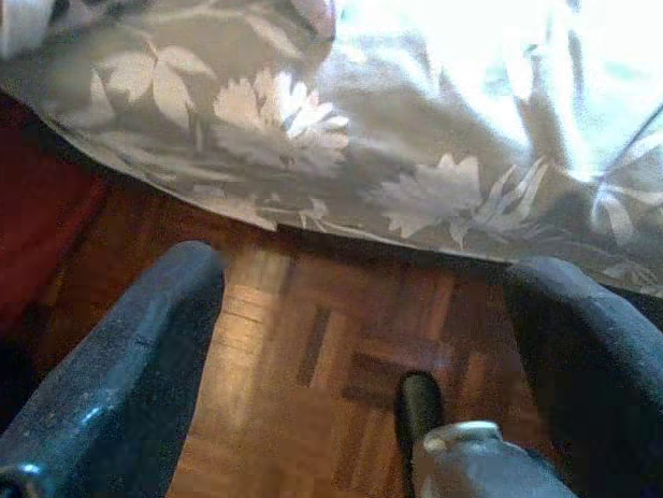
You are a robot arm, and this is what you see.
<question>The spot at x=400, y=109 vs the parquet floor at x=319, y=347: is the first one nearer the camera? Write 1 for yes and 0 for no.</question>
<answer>1</answer>
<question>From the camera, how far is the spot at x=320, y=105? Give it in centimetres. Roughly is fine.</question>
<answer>30 centimetres.</answer>
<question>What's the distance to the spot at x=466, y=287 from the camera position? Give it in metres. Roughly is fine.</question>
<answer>0.66 metres.</answer>
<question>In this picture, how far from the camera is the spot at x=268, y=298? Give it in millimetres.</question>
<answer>684 millimetres.</answer>
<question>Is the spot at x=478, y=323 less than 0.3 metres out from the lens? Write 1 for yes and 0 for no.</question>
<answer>0</answer>
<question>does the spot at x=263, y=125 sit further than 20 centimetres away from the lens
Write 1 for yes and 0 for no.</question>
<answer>1</answer>
